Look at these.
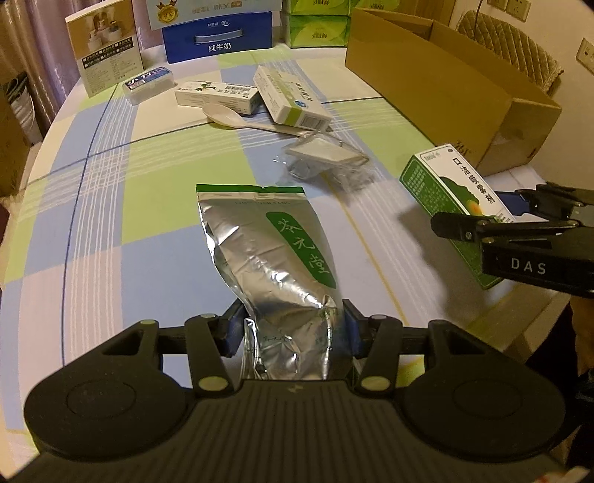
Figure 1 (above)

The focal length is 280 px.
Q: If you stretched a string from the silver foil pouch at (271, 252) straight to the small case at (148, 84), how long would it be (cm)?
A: ~41.8cm
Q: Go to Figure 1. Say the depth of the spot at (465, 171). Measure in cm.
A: ~19.4cm
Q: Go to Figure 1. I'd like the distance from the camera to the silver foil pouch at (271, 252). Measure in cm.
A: ~13.6cm
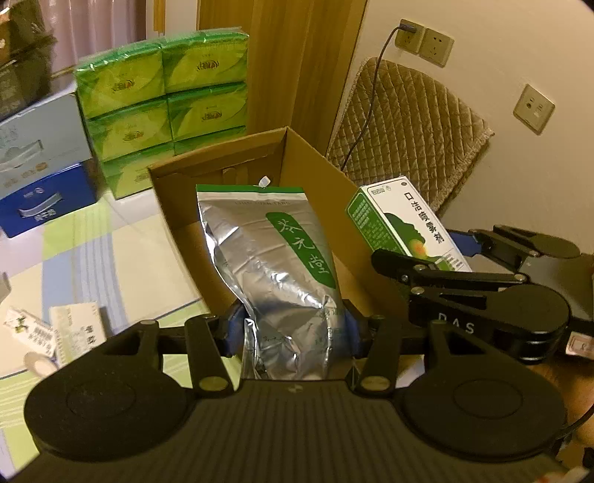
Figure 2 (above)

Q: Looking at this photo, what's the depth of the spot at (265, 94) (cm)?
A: ~70.0cm
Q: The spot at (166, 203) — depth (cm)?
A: ~35.6cm
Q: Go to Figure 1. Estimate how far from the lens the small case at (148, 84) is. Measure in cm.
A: ~36.3cm
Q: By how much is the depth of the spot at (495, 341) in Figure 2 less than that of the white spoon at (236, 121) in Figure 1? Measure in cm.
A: 25.2cm
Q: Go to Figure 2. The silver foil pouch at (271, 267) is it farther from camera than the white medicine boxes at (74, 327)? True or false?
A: false
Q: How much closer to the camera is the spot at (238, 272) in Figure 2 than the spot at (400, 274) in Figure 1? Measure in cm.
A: 9.7cm
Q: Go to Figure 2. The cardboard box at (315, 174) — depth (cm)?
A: ~38.5cm
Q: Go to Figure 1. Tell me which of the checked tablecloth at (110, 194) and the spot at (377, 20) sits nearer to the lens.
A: the checked tablecloth at (110, 194)
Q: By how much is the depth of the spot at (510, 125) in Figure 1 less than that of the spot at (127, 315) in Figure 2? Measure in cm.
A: 8.1cm
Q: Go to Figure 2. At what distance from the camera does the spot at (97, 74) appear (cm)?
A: ~25.9cm
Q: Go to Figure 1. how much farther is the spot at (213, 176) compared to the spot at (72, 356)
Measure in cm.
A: ~12.1cm
